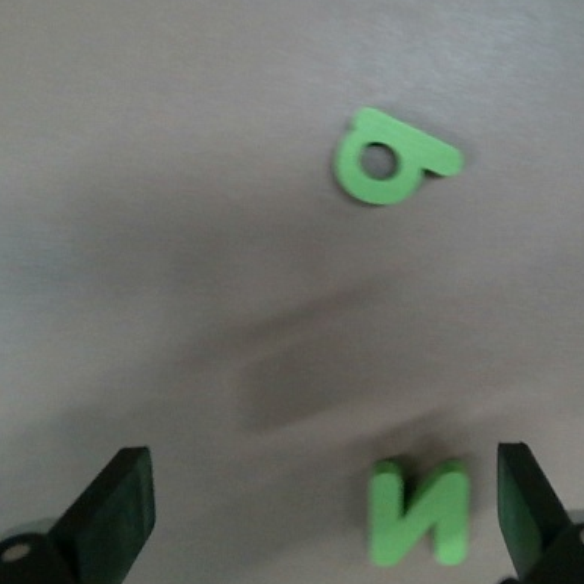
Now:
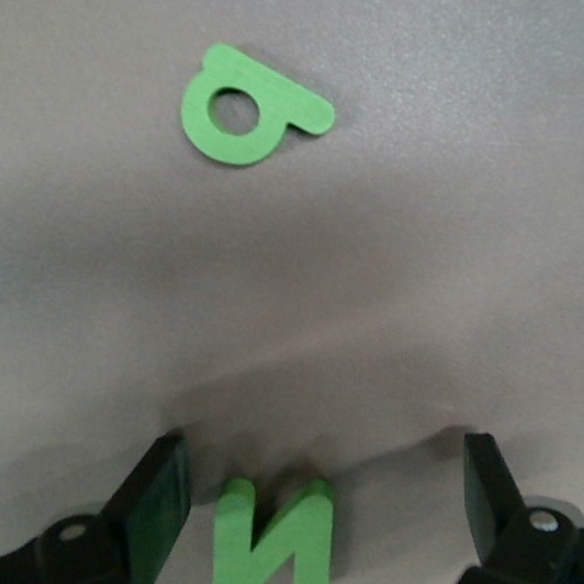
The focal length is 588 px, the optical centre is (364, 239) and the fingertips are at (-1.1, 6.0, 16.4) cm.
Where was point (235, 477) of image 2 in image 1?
[383, 459]
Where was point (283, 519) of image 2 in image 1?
[424, 494]
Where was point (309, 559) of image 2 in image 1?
[448, 525]
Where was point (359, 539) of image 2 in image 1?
[492, 503]
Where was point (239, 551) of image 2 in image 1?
[391, 519]
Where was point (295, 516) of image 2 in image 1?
[435, 492]
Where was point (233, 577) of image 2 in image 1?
[387, 541]
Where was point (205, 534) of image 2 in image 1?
[358, 508]
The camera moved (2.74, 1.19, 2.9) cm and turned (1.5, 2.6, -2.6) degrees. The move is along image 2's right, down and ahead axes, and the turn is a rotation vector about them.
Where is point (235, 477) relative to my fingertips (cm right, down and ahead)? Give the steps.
In image 1: (383, 459)
Lens distortion: small
With the camera's turn undone = (383, 459) rotated by (-1.5, -2.6, 2.6) degrees = (346, 477)
Parallax in x = 346 - 235 = 111 px
Pixels from centre = 346 - 364 = -18 px
Depth = (focal length * move right - pixels from centre * move ahead) / parallax = (588 * 2.74 - (-18) * 2.9) / 111 = (1611.12 - (-52.2)) / 111 = 1663.32 / 111 = 15.0 cm
Right of the camera = (x - centre x) * depth / focal length = (235 - 364) * 15.0 / 588 = -3.3 cm
Down from the camera = (y - centre y) * depth / focal length = (477 - 239) * 15.0 / 588 = 6.1 cm
Offset = (right, down, depth) - fingertips = (-3.3, 6.1, 15.0) - (-1.1, 6.0, 16.4) = (-2.2, 0.1, -1.4) cm
Between the fingers? maybe
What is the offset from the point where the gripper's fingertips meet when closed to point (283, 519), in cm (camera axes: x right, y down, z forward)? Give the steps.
In image 1: (424, 494)
Lens distortion: small
With the camera's turn undone = (424, 494) rotated by (-1.5, -2.6, 2.6) degrees = (386, 514)
Parallax in x = 386 - 283 = 103 px
Pixels from centre = 386 - 364 = 22 px
Depth = (focal length * move right - pixels from centre * move ahead) / parallax = (588 * 2.74 - 22 * 2.9) / 103 = (1611.12 - 63.8) / 103 = 1547.32 / 103 = 15.0 cm
Right of the camera = (x - centre x) * depth / focal length = (283 - 364) * 15.0 / 588 = -2.1 cm
Down from the camera = (y - centre y) * depth / focal length = (519 - 239) * 15.0 / 588 = 7.1 cm
Offset = (right, down, depth) - fingertips = (-2.1, 7.1, 15.0) - (-1.1, 6.0, 16.4) = (-1.0, 1.1, -1.4) cm
Between the fingers? maybe
